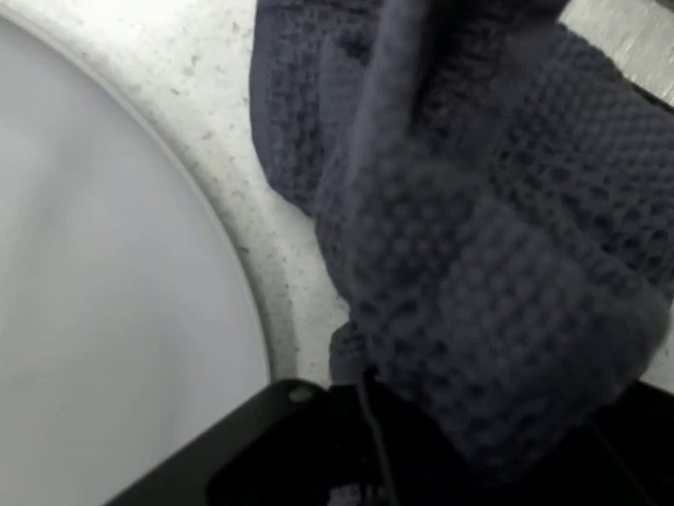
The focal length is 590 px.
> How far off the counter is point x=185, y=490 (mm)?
approx. 111 mm
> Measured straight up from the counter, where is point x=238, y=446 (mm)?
approx. 100 mm
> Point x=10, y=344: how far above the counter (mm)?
approx. 0 mm
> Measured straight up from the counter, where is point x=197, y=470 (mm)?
approx. 107 mm
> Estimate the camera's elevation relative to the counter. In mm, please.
approx. 186 mm
